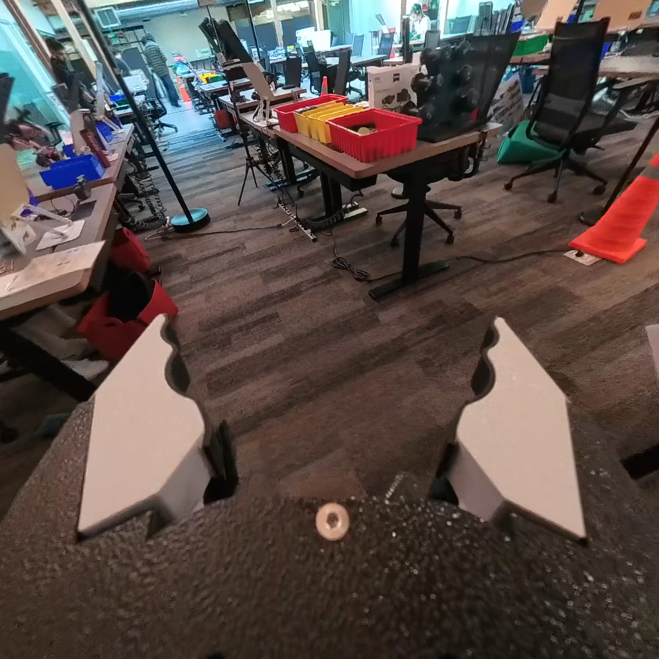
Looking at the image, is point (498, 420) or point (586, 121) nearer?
point (498, 420)

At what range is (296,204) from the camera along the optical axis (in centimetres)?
288.9

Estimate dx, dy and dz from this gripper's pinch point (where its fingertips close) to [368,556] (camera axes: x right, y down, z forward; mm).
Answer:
(6, 53, -107)

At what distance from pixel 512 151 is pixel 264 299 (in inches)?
111.09

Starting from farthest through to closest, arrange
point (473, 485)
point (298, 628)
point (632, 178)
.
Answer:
point (632, 178), point (473, 485), point (298, 628)

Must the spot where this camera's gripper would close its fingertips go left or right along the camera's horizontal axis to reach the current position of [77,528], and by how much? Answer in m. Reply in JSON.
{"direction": "left", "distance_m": 0.048}

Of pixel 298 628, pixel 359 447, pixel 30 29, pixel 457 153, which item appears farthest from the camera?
pixel 30 29

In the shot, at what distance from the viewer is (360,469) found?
107.7 cm

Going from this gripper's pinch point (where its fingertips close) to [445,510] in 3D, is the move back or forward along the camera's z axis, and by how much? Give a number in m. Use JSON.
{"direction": "back", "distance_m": 0.100}

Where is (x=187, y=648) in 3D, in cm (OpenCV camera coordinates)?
(-1.9, 4.3, 3.7)

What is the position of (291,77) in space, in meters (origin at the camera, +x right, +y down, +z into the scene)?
(-0.442, -2.944, 3.224)

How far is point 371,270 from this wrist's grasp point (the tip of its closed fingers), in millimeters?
1833

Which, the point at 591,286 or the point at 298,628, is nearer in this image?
the point at 298,628

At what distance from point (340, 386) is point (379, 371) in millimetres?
204

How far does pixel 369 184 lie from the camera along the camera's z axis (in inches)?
51.64

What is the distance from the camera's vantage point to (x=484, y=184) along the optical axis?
8.500ft

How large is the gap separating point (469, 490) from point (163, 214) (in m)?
3.67

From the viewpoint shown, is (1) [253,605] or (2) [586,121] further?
(2) [586,121]

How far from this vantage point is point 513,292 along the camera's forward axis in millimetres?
1601

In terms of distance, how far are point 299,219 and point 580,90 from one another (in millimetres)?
2109

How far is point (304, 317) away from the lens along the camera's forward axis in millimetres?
1700

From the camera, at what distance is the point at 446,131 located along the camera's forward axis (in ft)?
4.05

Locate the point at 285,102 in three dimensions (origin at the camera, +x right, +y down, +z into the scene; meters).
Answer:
(-0.461, -2.359, 2.869)

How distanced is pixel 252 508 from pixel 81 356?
217.1 cm

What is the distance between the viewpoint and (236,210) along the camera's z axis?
2972mm

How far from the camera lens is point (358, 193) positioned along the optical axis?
278.6cm

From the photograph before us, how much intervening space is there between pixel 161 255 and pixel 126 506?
2936mm
